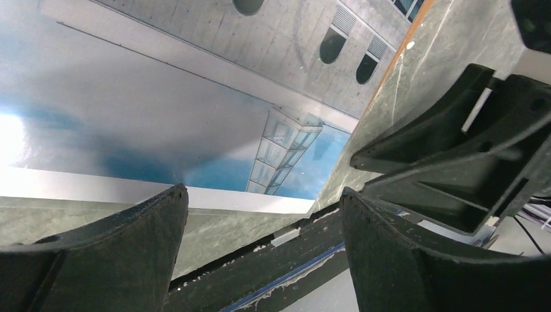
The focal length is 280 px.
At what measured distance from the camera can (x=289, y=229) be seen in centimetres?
24.7

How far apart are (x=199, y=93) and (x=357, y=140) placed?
14.3cm

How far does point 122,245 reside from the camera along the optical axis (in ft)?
0.28

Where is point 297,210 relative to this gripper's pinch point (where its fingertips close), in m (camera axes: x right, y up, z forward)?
(0.024, -0.024, 0.075)

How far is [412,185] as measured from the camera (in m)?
0.20

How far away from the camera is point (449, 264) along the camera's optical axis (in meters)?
0.06

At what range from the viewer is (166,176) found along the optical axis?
0.15m

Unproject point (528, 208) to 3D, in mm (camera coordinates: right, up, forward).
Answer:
(588, -117, 641)

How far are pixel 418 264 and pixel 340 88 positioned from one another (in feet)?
0.45

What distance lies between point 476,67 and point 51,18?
0.26m

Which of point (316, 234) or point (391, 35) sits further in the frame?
point (316, 234)

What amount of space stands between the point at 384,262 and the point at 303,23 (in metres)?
0.12

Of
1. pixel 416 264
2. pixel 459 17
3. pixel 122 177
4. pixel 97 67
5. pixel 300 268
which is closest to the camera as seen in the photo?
pixel 416 264

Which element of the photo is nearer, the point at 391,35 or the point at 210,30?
the point at 210,30

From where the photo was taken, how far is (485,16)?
0.24 m

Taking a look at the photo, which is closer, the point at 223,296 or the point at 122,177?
the point at 122,177

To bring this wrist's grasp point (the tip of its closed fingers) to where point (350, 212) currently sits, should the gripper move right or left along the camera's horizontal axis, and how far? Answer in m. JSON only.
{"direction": "right", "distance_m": 0.040}

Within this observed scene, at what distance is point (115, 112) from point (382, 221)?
11.7 cm

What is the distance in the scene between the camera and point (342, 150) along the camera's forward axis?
228 mm

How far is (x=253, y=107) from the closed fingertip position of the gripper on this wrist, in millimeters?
47

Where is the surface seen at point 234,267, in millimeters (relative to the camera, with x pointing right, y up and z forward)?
(-33, -90, 230)

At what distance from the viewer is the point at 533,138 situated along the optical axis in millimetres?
160

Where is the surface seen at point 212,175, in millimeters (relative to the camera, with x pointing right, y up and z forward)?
(-37, -10, 166)

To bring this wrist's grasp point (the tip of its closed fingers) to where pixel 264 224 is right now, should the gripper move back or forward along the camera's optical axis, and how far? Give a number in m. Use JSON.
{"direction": "forward", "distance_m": 0.074}

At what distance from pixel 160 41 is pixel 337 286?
34.5cm

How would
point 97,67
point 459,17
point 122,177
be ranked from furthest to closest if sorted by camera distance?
point 459,17 → point 122,177 → point 97,67

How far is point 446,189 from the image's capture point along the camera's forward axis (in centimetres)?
19.1
